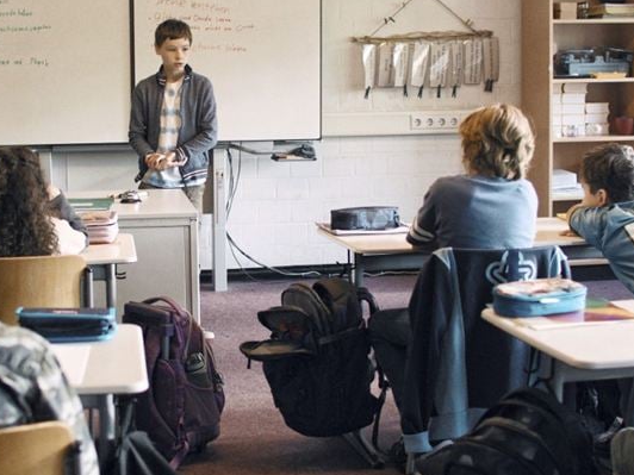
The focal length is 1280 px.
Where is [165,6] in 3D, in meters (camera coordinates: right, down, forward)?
(-0.80, -1.22, 6.71)

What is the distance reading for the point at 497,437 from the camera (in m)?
2.86

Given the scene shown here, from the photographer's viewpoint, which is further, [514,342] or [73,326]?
[514,342]

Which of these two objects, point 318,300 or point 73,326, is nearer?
point 73,326

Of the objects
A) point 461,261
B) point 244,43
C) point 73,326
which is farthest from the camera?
point 244,43

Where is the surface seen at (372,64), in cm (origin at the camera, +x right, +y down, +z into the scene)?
(31, -97, 718)

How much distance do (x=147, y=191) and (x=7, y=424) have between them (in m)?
3.66

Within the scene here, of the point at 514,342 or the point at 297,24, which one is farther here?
the point at 297,24

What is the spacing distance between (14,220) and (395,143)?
411cm

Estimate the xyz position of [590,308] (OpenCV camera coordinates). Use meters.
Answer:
(0.66, 0.17, 3.14)

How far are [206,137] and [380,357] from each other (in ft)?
7.76

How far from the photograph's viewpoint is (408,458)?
3.91 m

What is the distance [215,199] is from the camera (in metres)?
6.86

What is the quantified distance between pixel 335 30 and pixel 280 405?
3490 millimetres

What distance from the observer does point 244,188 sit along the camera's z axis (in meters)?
7.21

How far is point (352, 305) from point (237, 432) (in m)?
0.67

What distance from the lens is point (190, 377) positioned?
396 centimetres

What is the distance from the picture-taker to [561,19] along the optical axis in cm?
710

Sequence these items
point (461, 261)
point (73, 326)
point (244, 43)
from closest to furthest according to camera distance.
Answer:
1. point (73, 326)
2. point (461, 261)
3. point (244, 43)

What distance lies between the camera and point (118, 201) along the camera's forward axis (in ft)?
16.9

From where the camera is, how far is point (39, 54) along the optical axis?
6626 millimetres

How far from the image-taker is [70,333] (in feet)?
9.17

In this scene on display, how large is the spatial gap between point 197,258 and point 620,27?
3622 millimetres
